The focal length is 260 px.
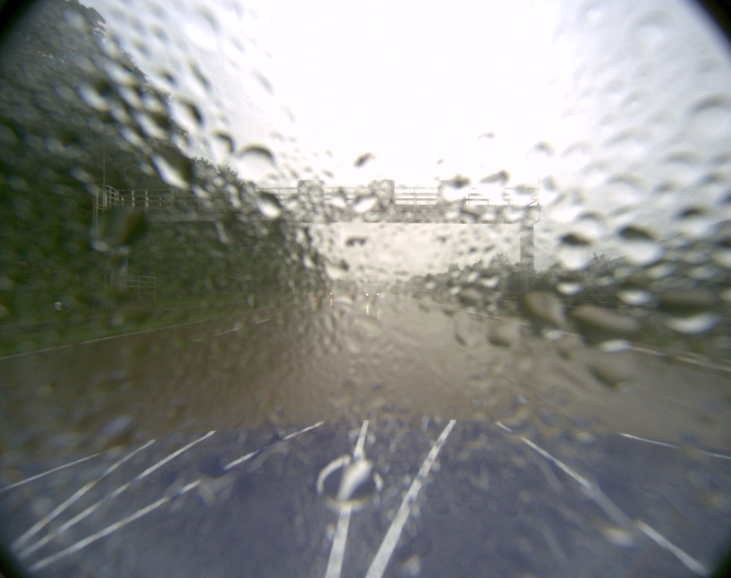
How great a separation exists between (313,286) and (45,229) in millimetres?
53112

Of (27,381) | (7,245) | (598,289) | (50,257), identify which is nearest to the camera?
(27,381)

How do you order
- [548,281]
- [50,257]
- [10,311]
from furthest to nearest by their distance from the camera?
[548,281]
[50,257]
[10,311]

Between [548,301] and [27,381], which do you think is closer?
[27,381]

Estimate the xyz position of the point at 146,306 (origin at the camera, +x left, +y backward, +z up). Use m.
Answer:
(13.28, -15.46, -0.86)

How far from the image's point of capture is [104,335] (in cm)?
983

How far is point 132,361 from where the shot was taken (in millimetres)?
6452

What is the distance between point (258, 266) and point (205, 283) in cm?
1341

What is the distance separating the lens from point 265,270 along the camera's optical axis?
37.1 m

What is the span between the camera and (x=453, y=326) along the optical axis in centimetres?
1061

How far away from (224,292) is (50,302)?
591 inches

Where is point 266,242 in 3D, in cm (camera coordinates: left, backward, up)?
(2271, -5818, 1120)

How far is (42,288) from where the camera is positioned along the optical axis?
38.8 ft

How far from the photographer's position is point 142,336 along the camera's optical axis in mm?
10280

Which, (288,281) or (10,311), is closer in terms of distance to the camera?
(10,311)

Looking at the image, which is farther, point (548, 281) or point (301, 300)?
point (548, 281)

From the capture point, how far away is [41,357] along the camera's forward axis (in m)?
7.15

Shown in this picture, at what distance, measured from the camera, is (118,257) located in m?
14.5

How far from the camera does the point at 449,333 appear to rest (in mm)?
9154

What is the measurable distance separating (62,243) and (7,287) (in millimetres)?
4347

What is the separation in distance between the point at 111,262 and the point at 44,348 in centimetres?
1113

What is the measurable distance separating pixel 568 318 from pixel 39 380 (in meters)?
15.5

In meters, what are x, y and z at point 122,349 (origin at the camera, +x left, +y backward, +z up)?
(7.59, -7.96, -1.78)
